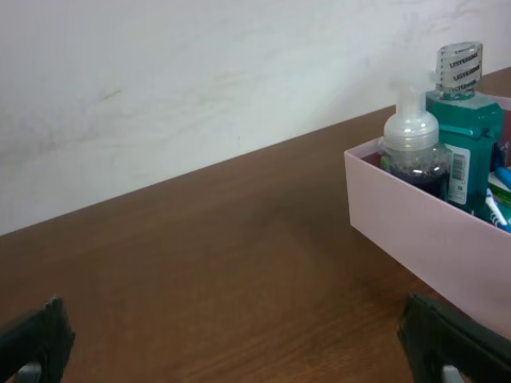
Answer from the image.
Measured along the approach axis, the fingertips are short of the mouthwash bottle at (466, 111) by 208 mm.
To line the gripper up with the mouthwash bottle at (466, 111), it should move 184 mm to the right and 9 mm up.
